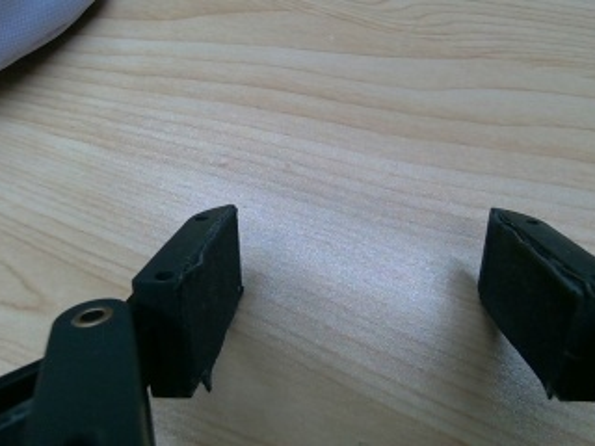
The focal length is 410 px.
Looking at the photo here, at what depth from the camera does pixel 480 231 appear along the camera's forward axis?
0.112 metres

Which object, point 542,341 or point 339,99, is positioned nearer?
point 542,341

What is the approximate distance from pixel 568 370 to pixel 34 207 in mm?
138

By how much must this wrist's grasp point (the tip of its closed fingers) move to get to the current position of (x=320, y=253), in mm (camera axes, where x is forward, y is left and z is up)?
(0, 11, -2)

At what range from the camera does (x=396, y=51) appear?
149mm

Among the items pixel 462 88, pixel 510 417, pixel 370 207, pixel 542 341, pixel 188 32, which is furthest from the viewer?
pixel 188 32

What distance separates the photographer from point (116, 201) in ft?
0.405

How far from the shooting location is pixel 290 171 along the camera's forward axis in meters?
0.125

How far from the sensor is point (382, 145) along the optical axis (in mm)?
128

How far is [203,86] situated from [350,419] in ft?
0.381

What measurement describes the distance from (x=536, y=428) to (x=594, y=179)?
0.253 ft

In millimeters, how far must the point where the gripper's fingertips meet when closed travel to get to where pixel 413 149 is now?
39

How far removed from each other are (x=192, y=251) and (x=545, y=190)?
104mm

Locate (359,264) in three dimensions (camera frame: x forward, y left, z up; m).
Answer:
(0.109, -0.017, -0.011)

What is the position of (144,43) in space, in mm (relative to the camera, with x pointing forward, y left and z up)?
(157, 58, 68)

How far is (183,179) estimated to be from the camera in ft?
0.413

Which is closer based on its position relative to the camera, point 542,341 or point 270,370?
point 542,341

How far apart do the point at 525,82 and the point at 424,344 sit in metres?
0.103

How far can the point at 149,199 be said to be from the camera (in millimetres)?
123

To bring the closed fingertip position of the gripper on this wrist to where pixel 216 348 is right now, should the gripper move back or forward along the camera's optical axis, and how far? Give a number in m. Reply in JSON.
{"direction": "back", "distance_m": 0.033}

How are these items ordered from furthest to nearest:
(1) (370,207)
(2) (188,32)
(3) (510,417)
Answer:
(2) (188,32), (1) (370,207), (3) (510,417)

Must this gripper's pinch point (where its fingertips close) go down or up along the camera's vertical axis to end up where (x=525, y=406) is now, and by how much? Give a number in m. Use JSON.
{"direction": "down", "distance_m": 0.036}

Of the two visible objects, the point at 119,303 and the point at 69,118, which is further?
the point at 69,118

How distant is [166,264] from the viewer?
7.1 centimetres

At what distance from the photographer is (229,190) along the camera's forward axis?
0.123 m

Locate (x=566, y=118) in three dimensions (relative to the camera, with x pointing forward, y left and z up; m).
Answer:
(0.130, -0.091, 0.036)
